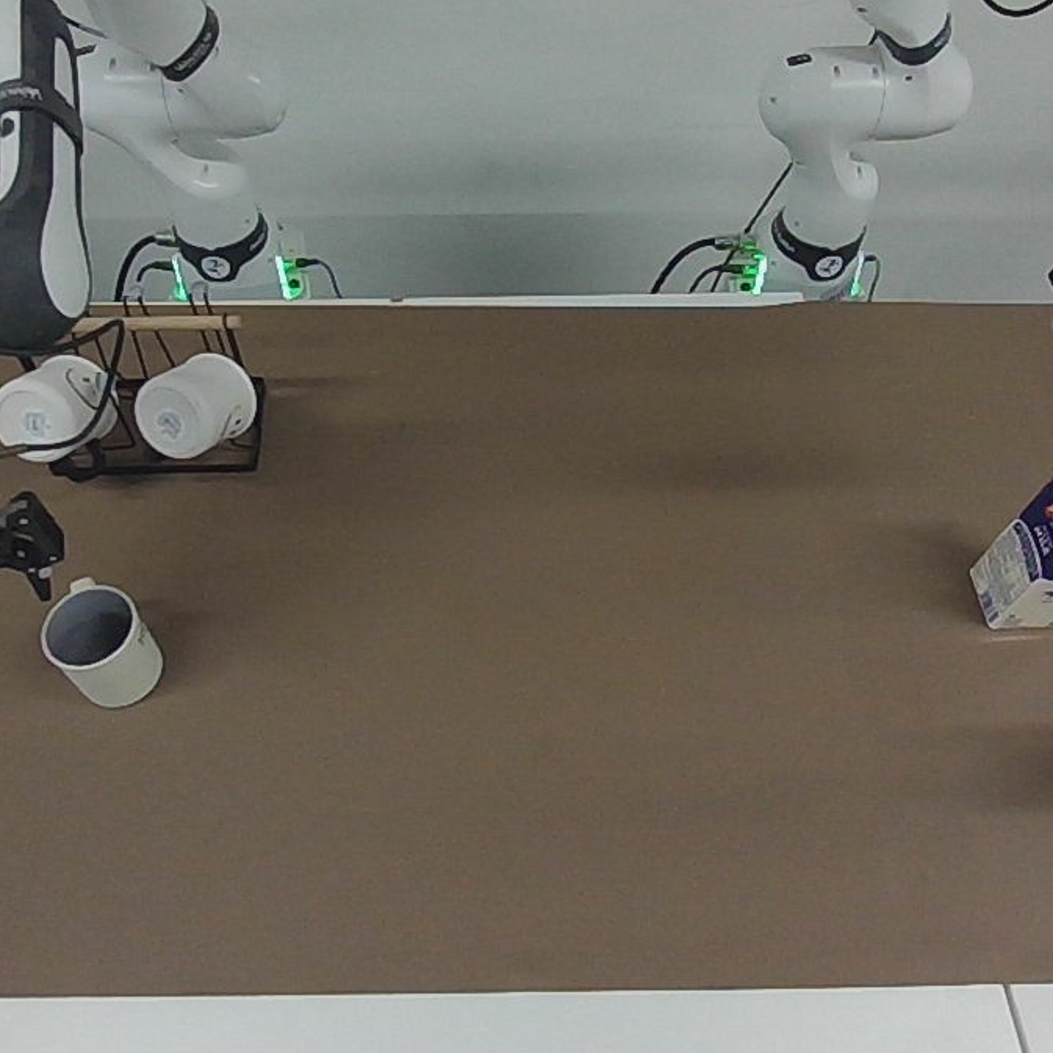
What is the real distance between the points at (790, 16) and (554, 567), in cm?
111.5
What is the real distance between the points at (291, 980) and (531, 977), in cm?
19.6
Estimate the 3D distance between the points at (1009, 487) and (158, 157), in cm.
106.4
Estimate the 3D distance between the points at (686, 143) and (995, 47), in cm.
54.0
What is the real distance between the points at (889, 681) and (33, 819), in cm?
80.8
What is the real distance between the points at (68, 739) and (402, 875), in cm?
34.4
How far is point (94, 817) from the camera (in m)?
0.857
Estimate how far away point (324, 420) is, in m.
1.133
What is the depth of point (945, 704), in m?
0.933
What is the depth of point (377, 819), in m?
0.860
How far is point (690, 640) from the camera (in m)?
0.970
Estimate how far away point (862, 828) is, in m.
0.862
